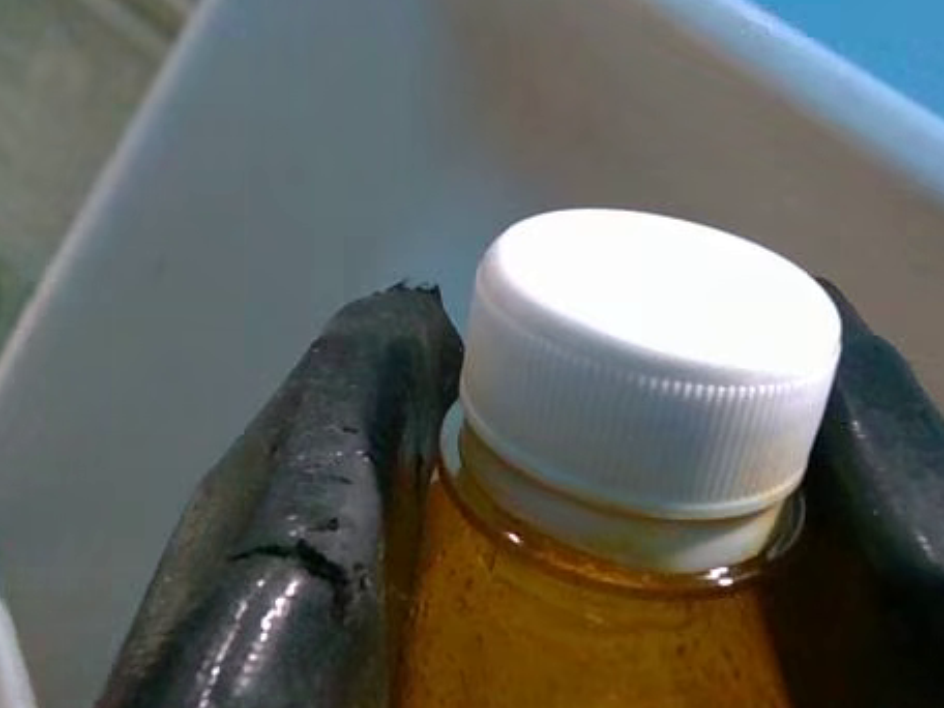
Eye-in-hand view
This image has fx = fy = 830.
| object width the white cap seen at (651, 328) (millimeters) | 28 |
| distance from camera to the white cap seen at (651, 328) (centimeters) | 6 |
